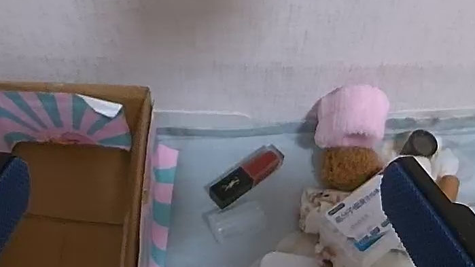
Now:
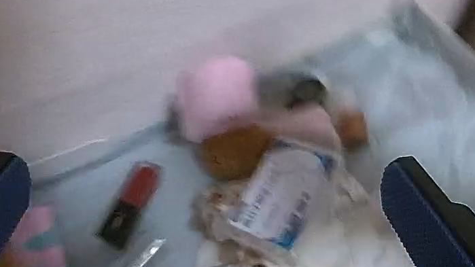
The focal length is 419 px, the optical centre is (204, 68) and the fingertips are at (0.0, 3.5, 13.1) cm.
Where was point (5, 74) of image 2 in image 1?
[205, 31]
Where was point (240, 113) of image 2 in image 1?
[367, 134]
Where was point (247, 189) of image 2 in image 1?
[347, 196]
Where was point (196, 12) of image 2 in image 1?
[366, 42]
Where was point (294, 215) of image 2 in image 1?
[377, 229]
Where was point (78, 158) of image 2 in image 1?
[222, 123]
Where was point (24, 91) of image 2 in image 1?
[211, 50]
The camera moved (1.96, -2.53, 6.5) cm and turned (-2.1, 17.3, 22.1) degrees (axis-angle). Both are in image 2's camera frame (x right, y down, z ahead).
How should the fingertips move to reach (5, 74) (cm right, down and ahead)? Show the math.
Match in image 1: (205, 31)
Lens distortion: too large to triangulate
Estimated depth ≈ 26.4 cm
Right of the camera ≈ -13.7 cm
Down from the camera ≈ 0.4 cm
From the fingertips = (right, down, depth) − fingertips = (-13.7, 0.4, 26.4) − (0.0, 3.5, 13.1) = (-13.7, -3.1, 13.3) cm
Between the fingers? no
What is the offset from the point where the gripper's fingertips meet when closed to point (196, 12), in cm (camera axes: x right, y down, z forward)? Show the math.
Match in image 1: (366, 42)
Lens distortion: too large to triangulate
Estimated depth ≈ 32.6 cm
Right of the camera = (x − centre x) × depth ÷ focal length = (196 − 204) × 32.6 ÷ 419 = -0.6 cm
Down from the camera = (y − centre y) × depth ÷ focal length = (12 − 68) × 32.6 ÷ 419 = -4.4 cm
From the fingertips = (right, down, depth) − fingertips = (-0.6, -4.4, 32.6) − (0.0, 3.5, 13.1) = (-0.6, -7.9, 19.5) cm
Between the fingers? no
